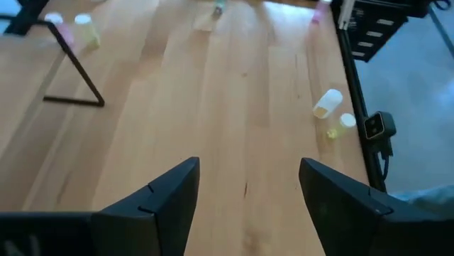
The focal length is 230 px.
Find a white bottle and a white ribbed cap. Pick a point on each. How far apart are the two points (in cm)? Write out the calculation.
White bottle: pixel (330, 102), depth ≈ 42.7 cm
White ribbed cap: pixel (347, 118), depth ≈ 40.6 cm
Gap in the image plane ≈ 3.9 cm
Depth gap = 42.7 - 40.6 = 2.1 cm
Distance = sqrt(gap in the image plane^2 + depth gap^2) = sqrt(3.9^2 + 2.1^2) = 4.4 cm
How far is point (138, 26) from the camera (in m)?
0.53
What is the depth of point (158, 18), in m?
0.55
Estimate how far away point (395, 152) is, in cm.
140.9
